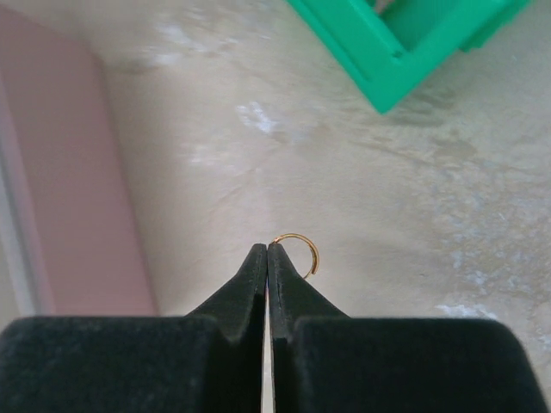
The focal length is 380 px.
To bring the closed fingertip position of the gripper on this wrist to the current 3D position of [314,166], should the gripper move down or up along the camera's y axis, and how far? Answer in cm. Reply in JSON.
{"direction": "up", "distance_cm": 4.0}

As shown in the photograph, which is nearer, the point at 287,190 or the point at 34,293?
the point at 34,293

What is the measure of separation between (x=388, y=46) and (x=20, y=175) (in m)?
0.16

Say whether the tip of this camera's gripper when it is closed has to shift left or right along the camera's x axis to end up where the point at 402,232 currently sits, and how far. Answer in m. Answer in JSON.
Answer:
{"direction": "right", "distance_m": 0.071}

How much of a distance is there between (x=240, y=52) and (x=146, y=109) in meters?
0.07

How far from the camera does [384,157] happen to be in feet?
0.65

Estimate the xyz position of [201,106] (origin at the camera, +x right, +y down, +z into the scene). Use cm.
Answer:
(-4.3, -5.8, 21.8)

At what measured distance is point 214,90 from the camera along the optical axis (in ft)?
0.71

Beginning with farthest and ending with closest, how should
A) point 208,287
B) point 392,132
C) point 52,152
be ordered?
point 208,287 > point 392,132 > point 52,152

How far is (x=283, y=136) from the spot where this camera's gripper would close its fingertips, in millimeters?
83

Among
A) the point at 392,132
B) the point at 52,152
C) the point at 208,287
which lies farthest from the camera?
the point at 208,287

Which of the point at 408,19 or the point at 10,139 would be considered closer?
the point at 10,139

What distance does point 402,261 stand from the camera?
0.659ft

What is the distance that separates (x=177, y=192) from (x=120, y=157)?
43 millimetres

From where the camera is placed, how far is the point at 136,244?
227 millimetres

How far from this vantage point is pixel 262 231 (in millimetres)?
215

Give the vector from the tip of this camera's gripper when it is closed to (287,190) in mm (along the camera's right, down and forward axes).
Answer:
(10, -27, 61)

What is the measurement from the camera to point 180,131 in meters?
0.22

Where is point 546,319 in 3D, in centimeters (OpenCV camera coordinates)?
(13.7, 5.8, 18.8)

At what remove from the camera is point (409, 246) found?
0.20 metres

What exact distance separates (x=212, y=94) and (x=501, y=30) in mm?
153

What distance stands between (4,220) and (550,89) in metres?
0.25

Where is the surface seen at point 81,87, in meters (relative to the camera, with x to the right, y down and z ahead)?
(-0.109, -0.067, 0.208)

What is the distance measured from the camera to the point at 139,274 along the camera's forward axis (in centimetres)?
22.2

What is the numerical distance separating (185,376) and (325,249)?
0.596ft

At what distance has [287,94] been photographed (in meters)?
0.21
